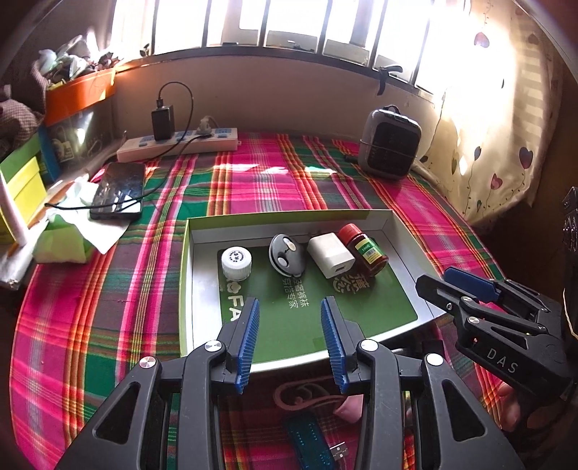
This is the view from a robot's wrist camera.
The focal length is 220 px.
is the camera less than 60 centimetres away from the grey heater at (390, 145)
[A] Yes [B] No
[A] Yes
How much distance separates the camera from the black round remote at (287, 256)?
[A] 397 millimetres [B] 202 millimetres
[B] 202 millimetres
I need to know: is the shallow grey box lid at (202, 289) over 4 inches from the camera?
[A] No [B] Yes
[B] Yes
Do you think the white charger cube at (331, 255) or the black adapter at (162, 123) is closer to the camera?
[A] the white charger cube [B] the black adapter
[A] the white charger cube
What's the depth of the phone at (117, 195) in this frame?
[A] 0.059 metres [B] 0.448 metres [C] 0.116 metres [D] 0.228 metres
[D] 0.228 metres
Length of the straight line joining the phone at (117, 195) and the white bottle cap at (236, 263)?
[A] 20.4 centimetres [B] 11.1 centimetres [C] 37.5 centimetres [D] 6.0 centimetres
[A] 20.4 centimetres
